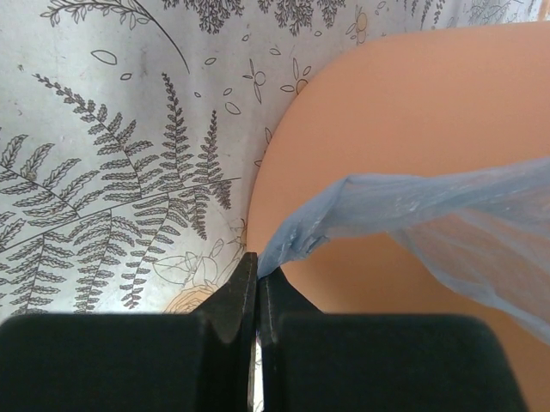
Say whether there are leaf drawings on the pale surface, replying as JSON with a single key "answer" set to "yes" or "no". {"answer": "yes"}
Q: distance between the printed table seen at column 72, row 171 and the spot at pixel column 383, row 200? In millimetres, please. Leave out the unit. 108
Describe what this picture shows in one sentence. A black gripper holds a piece of thin, translucent bluish material over a smooth orange object with a rounded edge, on a pale surface printed with ferns and other plants.
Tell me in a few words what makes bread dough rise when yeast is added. Carbon dioxide gas from the yeast
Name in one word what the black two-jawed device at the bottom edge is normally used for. Gripping
